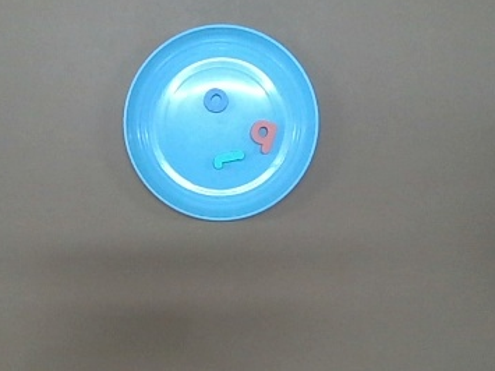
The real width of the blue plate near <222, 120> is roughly 197 millimetres.
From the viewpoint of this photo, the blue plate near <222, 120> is 568 millimetres away.
